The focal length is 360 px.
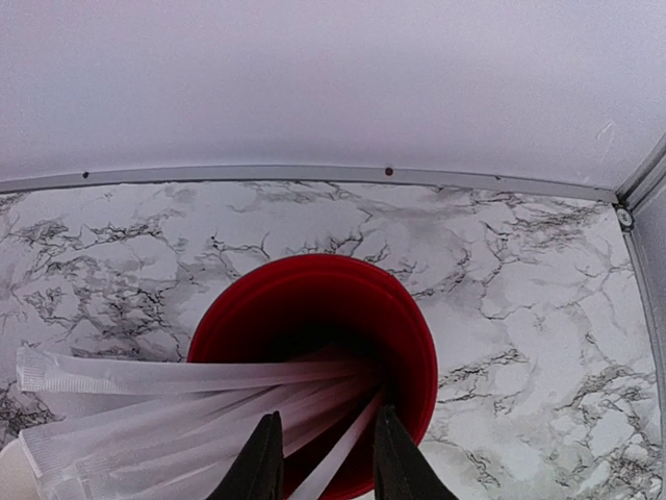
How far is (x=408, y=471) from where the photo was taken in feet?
0.208

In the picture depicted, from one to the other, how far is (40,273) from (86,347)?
13.2cm

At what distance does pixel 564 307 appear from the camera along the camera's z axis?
0.951 feet

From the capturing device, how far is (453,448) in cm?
24.0

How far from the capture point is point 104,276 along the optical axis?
12.97 inches

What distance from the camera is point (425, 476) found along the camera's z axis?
0.199 feet

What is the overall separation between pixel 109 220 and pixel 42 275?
112 mm

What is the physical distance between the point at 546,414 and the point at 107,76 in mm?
523

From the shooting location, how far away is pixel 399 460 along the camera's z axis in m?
0.067

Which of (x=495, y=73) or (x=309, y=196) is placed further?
(x=309, y=196)

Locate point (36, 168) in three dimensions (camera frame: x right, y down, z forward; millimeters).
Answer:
(-442, -121, 420)

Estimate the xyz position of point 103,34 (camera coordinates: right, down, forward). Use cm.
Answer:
(-20.6, -19.7, 25.0)

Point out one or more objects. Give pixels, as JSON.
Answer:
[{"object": "red cup", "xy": [312, 354]}]

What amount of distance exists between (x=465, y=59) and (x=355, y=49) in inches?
3.78

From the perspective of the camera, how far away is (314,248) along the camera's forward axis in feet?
1.098

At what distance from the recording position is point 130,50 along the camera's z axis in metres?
0.269

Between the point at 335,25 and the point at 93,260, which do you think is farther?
the point at 93,260
